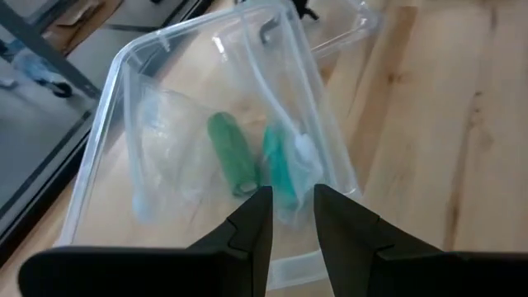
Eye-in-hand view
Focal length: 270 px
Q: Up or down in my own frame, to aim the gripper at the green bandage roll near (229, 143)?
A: Down.
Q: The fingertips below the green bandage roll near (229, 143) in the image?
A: Yes.
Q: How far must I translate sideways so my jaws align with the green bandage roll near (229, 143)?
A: Left: 5.6 centimetres.
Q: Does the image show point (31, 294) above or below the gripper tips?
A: Below.
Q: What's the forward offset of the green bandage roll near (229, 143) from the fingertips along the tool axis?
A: 22.3 centimetres.
